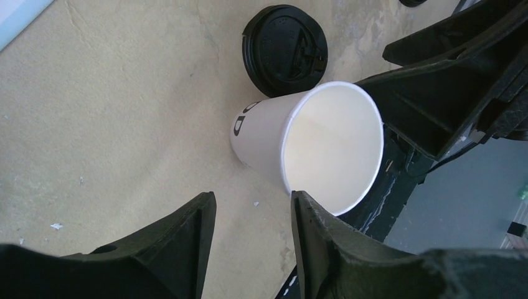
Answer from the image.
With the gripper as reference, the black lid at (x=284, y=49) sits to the right.
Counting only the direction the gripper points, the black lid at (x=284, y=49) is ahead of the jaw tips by 157 millimeters.
